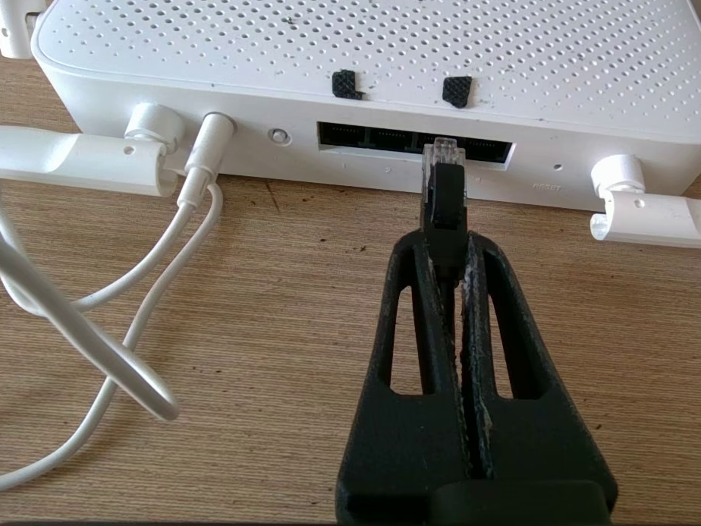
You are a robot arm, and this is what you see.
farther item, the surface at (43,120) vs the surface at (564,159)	the surface at (43,120)
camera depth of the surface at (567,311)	13.5 centimetres
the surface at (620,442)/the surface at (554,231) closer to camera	the surface at (620,442)
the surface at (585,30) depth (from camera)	14.4 centimetres
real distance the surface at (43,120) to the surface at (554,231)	16.9 centimetres
